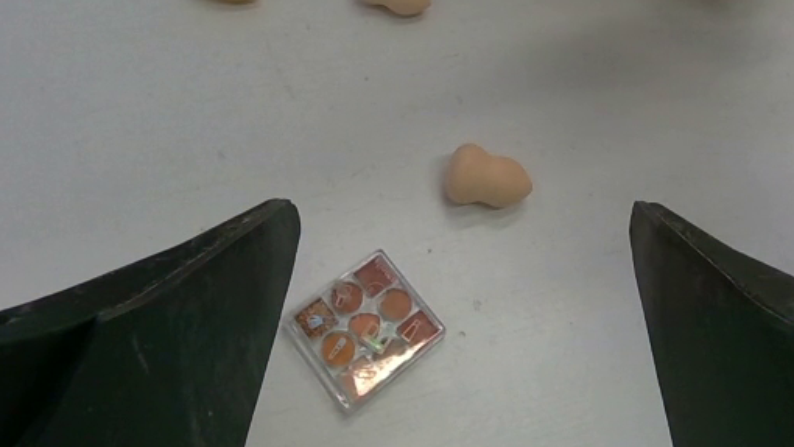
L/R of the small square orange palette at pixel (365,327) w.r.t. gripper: left
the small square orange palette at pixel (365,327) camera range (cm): 35.5
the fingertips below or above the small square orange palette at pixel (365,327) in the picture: above
